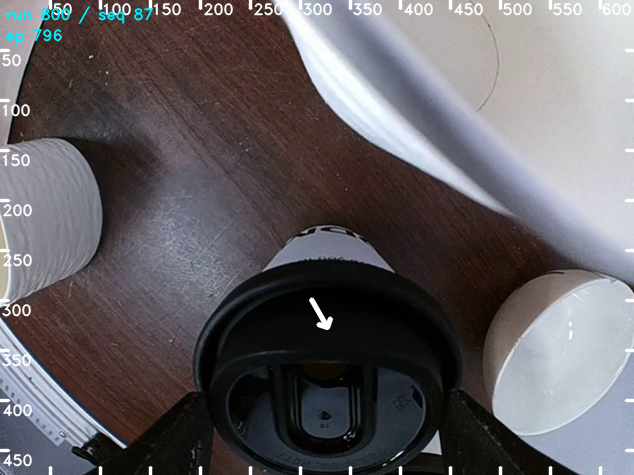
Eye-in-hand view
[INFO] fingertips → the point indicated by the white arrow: 3.5 cm
